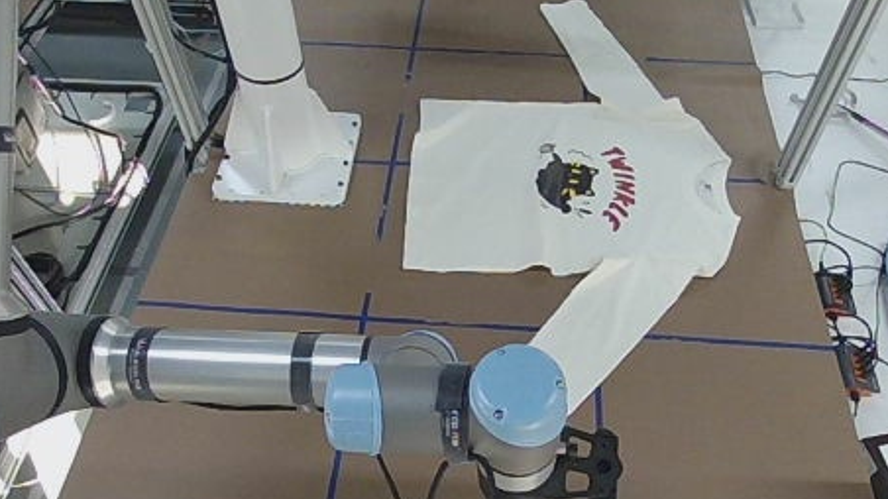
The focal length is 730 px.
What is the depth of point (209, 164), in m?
1.46
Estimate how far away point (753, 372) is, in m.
1.19
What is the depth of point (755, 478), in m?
1.08
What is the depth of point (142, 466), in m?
1.09
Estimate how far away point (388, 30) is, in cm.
175.7
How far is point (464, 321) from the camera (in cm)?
125.1
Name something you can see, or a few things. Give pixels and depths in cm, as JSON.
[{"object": "small relay circuit board", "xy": [835, 289], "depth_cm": 137.3}]
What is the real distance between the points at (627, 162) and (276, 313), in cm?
76.8
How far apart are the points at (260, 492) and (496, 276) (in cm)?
55.0
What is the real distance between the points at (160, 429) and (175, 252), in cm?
37.0
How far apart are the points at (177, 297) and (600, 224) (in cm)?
78.2
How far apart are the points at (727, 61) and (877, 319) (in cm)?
71.0
